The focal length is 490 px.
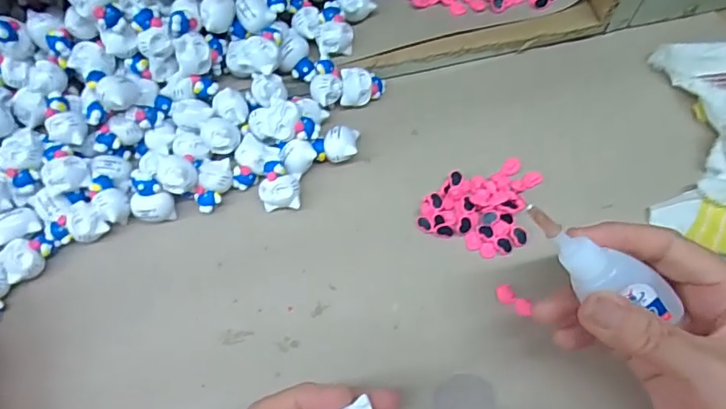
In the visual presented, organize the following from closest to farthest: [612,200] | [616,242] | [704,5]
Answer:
1. [616,242]
2. [612,200]
3. [704,5]

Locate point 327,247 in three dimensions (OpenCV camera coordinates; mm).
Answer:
(-22, 27, 307)

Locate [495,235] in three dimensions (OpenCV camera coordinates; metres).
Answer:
(0.080, 0.019, 0.300)

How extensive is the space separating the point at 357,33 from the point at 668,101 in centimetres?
21.9

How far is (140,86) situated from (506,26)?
257 mm

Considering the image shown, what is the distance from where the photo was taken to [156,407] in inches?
10.95

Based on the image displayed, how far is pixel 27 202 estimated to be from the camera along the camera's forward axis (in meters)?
0.316

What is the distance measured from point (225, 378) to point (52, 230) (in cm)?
14.3

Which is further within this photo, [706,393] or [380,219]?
[380,219]

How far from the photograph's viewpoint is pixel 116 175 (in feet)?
1.056

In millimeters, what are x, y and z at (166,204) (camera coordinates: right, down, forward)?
(-124, 0, 313)

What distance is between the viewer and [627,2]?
0.352 m

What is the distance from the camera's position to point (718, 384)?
19.2cm

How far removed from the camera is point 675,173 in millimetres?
310

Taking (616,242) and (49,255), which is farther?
(49,255)

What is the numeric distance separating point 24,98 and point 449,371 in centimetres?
32.3

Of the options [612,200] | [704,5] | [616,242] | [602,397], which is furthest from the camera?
[704,5]

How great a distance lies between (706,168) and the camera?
0.307m

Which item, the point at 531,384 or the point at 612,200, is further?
the point at 612,200

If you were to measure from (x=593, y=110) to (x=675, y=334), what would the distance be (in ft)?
0.627

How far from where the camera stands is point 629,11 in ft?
1.168

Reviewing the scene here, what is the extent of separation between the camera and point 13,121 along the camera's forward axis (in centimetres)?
31.9

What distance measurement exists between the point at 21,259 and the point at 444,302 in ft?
0.838
